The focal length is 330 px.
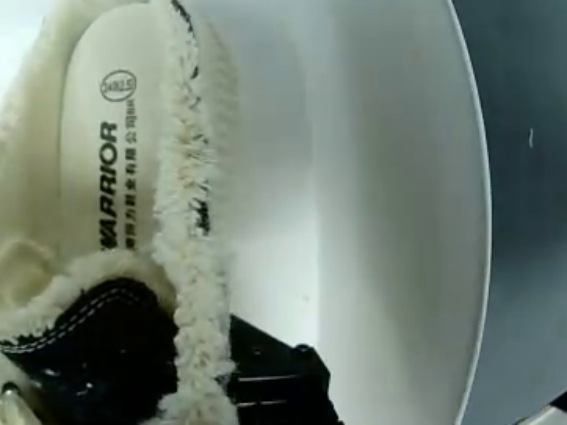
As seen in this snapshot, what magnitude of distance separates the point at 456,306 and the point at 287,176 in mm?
135

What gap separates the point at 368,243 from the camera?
0.369ft

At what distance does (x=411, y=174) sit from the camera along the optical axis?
77 mm

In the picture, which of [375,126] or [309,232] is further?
[309,232]

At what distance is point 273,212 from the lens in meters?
0.185

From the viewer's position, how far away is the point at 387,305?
9.7 cm

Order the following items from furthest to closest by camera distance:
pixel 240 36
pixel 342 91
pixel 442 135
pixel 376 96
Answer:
pixel 240 36 > pixel 342 91 > pixel 376 96 > pixel 442 135

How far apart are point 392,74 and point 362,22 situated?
25 mm

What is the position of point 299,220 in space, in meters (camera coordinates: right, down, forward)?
(0.009, 0.004, 0.186)

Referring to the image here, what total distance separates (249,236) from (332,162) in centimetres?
6.5

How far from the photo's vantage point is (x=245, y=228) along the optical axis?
7.21 inches

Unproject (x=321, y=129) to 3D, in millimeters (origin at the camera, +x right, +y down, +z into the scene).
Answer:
(21, -42, 165)

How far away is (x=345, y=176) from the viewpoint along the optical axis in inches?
5.36

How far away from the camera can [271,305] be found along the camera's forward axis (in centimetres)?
18.7

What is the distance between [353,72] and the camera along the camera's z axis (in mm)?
107

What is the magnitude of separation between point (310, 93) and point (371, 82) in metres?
0.091

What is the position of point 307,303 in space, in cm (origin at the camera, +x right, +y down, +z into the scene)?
(1.5, 5.3, 18.9)

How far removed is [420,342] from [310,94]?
144 mm

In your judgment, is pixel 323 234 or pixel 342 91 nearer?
pixel 342 91

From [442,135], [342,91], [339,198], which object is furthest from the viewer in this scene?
[339,198]

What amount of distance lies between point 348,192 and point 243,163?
0.072 metres

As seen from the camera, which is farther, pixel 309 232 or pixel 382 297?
pixel 309 232

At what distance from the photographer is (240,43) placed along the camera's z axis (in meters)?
0.179
